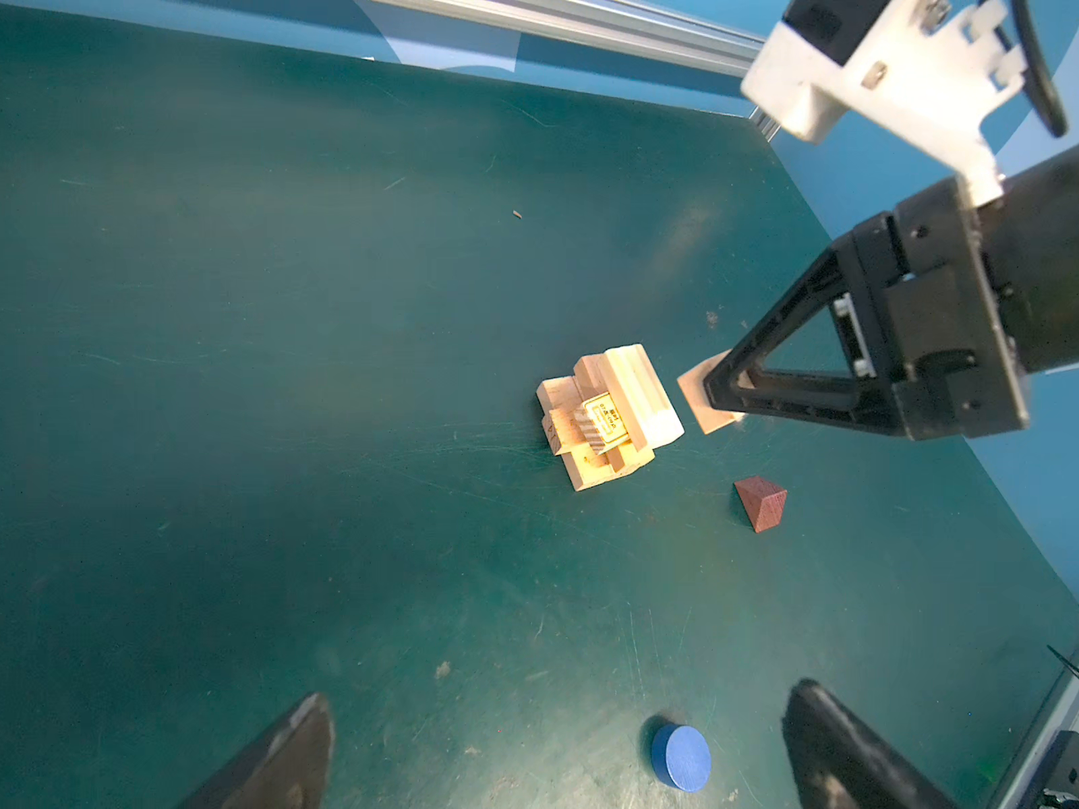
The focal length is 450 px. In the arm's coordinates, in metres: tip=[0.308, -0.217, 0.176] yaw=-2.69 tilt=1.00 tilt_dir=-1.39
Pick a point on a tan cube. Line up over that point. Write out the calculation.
Tan cube: pixel (699, 403)
Where the gripper would land: (429, 707)
Error right in the picture: about 0.095 m
Error up in the picture: about 0.117 m
Picture right, in the arm's axes = (cos(yaw), sin(yaw)) = (cos(-2.69), sin(-2.69)) = (-0.900, -0.436)
Picture up, in the arm's axes = (-sin(yaw), cos(yaw)) = (0.436, -0.900)
Move = error right * picture right + error up * picture up = 0.095 * (-0.900, -0.436) + 0.117 * (0.436, -0.900) = (-0.034, -0.147) m
Target = tip + move = (0.308, -0.217) + (-0.034, -0.147) = (0.274, -0.364) m
Distance to move = sqrt((-0.034)^2 + (-0.147)^2) = 0.151 m
Lined up before moving (within 0.02 m)? 0.151 >= 0.02, so no
